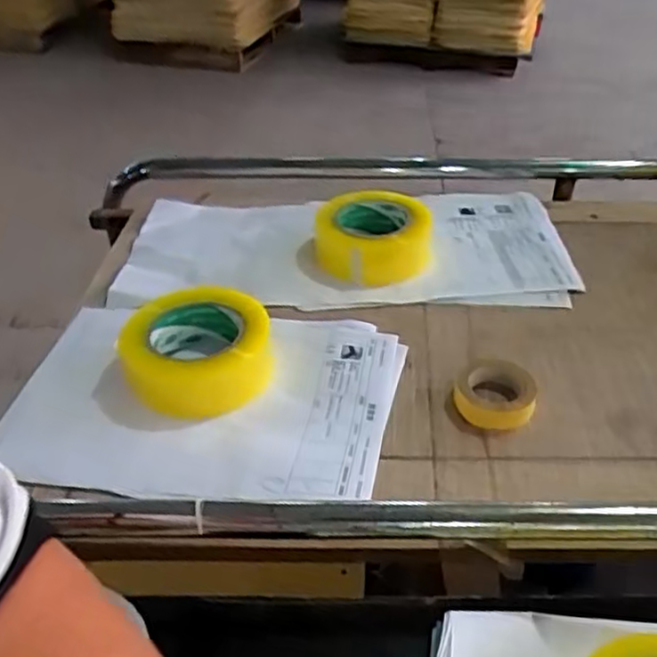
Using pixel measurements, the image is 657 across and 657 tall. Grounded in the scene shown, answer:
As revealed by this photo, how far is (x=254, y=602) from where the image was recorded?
20.32 inches

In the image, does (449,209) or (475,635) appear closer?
(475,635)

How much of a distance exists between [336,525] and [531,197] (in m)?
0.594

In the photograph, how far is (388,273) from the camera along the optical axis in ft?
2.457

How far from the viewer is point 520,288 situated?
762mm

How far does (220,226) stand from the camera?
836mm

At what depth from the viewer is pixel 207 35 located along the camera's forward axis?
2662 millimetres

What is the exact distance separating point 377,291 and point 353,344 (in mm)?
87

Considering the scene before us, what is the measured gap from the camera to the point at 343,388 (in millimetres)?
634

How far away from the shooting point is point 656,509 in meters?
0.475

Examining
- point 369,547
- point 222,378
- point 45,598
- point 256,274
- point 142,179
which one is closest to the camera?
point 45,598

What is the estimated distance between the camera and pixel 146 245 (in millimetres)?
805

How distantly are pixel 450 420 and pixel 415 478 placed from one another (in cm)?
7.3

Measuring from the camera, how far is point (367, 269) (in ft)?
2.480

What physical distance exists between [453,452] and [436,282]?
0.227m

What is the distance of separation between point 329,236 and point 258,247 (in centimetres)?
9.5

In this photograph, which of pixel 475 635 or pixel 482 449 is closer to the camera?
pixel 475 635

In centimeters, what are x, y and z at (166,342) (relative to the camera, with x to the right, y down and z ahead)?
(-15.0, 1.3, 67.1)

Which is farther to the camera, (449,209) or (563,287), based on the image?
(449,209)

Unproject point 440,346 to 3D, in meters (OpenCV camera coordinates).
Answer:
(0.108, 0.018, 0.677)

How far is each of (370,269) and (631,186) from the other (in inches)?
15.89

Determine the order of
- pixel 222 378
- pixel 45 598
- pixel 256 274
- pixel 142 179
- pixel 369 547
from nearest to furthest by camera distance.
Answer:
pixel 45 598
pixel 369 547
pixel 222 378
pixel 256 274
pixel 142 179

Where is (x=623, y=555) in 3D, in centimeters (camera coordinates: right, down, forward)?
(22.4, 17.3, 52.5)
